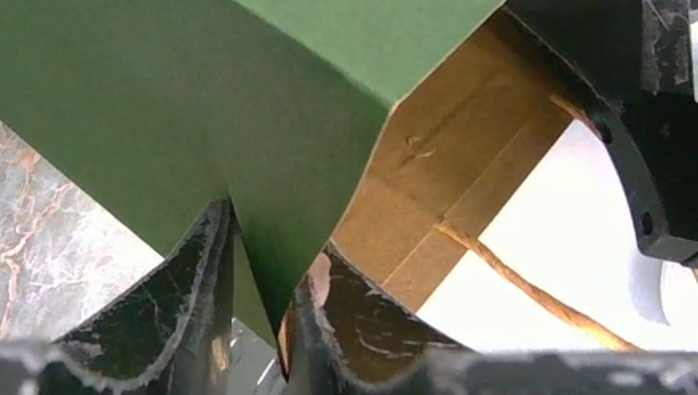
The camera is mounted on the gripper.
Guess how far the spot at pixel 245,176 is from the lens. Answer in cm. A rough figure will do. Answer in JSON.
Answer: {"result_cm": 11}
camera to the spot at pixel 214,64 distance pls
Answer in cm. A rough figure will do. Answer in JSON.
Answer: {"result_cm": 10}
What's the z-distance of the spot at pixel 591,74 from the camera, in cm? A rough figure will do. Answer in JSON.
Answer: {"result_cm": 23}
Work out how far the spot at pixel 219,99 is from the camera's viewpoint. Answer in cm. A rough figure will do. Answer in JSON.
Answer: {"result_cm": 10}
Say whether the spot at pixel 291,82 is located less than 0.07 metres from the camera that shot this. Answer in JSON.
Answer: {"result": false}
